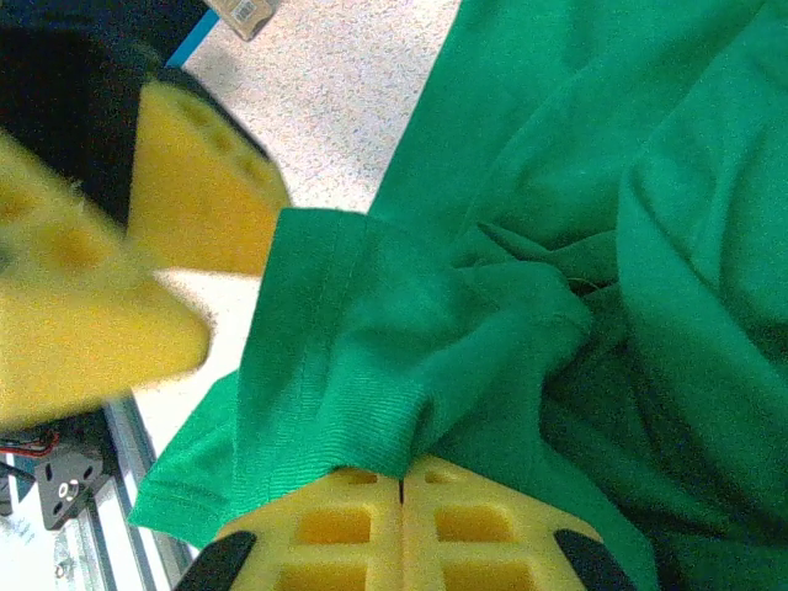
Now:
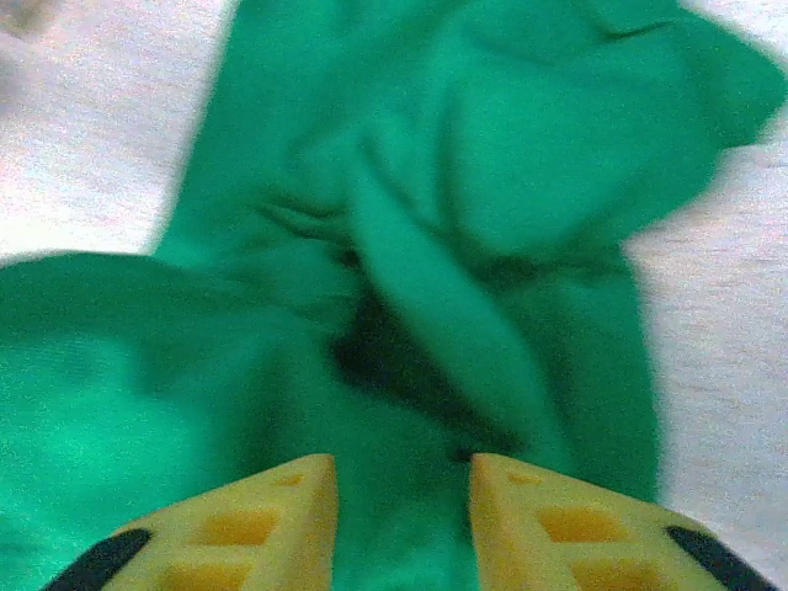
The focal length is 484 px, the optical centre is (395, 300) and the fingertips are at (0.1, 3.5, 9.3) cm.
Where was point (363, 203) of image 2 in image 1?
[629, 239]
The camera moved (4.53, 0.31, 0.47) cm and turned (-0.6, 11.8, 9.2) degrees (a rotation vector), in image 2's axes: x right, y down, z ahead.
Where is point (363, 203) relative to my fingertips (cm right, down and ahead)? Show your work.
Same point in image 1: (629, 239)
Lens distortion: small
With the camera's turn undone = (629, 239) rotated by (0.6, -11.8, -9.2) degrees = (504, 212)
Shift in x = 504 - 363 = 141 px
Pixels from centre = 504 - 395 = 109 px
Depth = (focal length · move right - pixels from centre · move ahead) / shift = (484 · 4.53 - 109 · 0.47) / 141 = (2192.52 - 51.23) / 141 = 2141.29 / 141 = 15.2 cm
Right of the camera = (x - centre x) · depth / focal length = (363 - 395) · 15.2 / 484 = -1.0 cm
Down from the camera = (y - centre y) · depth / focal length = (203 - 300) · 15.2 / 484 = -3.0 cm
From the fingertips = (right, down, depth) - fingertips = (-1.0, -3.0, 15.2) - (0.1, 3.5, 9.3) = (-1.1, -6.5, 5.9) cm
Between the fingers? no
